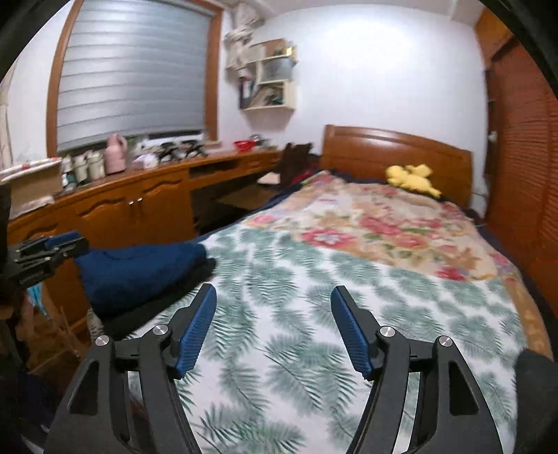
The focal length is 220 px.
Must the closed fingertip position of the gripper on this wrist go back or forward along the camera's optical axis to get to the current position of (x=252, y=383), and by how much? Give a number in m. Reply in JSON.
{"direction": "forward", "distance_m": 0.162}

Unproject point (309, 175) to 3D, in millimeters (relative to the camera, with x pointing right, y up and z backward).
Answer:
(280, 446, -1643)

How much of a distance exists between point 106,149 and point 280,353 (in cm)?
135.8

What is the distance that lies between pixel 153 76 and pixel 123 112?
38.5cm

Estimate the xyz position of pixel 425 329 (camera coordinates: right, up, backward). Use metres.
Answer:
(0.368, -0.237, -0.383)

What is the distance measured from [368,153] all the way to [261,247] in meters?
1.501

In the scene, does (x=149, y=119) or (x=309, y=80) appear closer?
(x=149, y=119)

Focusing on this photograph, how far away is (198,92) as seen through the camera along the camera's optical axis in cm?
155.5

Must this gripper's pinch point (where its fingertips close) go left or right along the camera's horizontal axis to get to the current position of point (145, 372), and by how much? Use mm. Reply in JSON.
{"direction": "left", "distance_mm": 47}

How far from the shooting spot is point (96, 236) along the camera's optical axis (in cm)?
77.0

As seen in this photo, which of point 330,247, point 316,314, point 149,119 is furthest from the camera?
point 149,119

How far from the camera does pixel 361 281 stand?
58.3 cm

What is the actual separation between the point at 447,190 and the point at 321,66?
1664 millimetres

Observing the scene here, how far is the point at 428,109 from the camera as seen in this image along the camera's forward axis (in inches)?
51.90

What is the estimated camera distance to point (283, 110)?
6.608 ft

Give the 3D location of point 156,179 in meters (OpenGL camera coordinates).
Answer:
(-0.644, 0.287, -1.033)

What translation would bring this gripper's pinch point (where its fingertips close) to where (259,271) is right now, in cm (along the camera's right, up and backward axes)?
(-4.1, -7.9, -48.9)

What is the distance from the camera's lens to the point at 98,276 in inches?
12.62

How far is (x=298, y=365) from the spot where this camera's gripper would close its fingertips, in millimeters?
293

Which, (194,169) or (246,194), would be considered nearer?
(194,169)

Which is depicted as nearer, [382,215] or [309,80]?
[382,215]

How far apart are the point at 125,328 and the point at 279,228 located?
2.323ft

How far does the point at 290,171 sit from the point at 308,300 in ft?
3.670

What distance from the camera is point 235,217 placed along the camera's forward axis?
1486 mm

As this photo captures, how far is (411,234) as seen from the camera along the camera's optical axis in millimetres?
906

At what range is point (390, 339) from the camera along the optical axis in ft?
0.235

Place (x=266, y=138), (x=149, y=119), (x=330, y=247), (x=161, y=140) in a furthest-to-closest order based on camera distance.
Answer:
(x=266, y=138) → (x=161, y=140) → (x=149, y=119) → (x=330, y=247)
